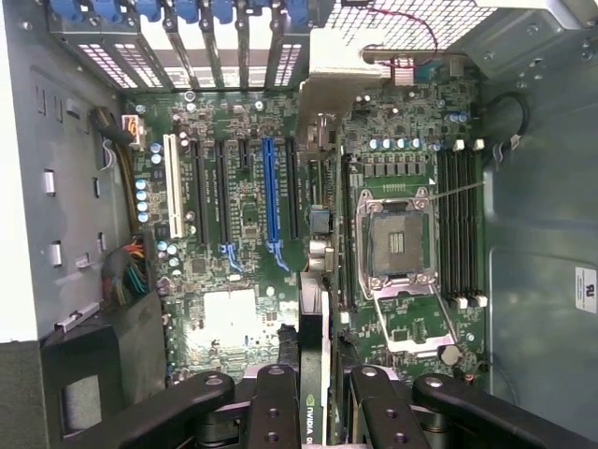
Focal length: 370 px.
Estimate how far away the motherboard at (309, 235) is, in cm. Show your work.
Physical size ≈ 30.5 cm
Edge pixels: (156, 244), (482, 226)
Size in pixels = √((482 − 156)² + (244 − 226)²) = 326 px
Distance from the camera = focal length × physical size / size in pixels = 370 × 30.5 / 326 = 34.6 cm
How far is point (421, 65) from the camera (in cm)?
32.7
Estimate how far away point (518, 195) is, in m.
0.32
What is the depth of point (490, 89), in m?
0.33
